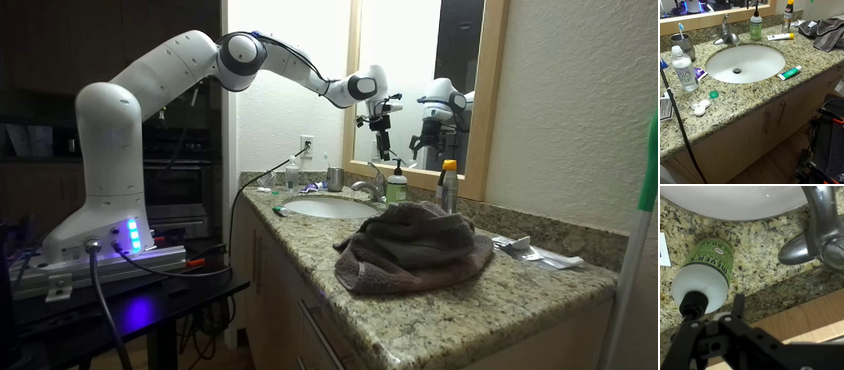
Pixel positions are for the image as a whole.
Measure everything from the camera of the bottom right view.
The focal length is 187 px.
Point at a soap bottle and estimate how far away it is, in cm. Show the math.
Location: (706, 267)
Edges: (682, 265), (727, 293)
Size in pixels = √((727 − 682)² + (293 − 265)²) = 53 px
True size ≈ 5.8 cm
Distance from the camera = focal length × true size / size in pixels = 187 × 5.8 / 53 = 20.5 cm
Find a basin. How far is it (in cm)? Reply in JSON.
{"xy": [741, 203], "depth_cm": 28.4}
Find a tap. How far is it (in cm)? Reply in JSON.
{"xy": [829, 233], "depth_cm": 23.4}
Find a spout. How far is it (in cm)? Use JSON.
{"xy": [821, 209], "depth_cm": 21.6}
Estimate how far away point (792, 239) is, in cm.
29.5
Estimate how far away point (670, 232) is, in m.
0.29
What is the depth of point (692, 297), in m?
0.19
